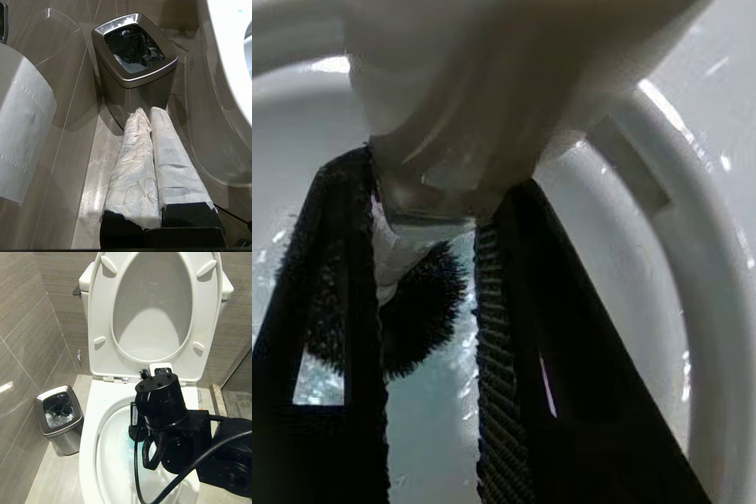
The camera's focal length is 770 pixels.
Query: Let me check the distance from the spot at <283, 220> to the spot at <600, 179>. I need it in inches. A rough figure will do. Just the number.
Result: 7
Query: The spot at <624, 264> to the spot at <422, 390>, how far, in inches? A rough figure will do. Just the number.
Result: 5
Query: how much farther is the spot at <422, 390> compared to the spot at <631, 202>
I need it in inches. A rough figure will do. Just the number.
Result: 2
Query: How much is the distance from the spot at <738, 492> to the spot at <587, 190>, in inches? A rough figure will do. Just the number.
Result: 5
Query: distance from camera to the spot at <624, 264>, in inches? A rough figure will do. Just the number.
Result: 14
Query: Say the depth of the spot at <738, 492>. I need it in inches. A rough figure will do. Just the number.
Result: 12
